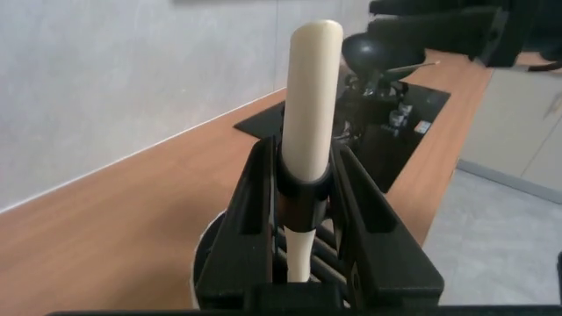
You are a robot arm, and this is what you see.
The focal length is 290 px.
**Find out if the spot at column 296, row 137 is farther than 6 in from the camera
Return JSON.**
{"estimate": false}

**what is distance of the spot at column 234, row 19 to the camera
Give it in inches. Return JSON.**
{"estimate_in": 29.1}

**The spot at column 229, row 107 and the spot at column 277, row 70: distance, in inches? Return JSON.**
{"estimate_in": 9.2}

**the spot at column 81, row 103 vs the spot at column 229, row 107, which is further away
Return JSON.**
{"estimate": "spot at column 229, row 107"}

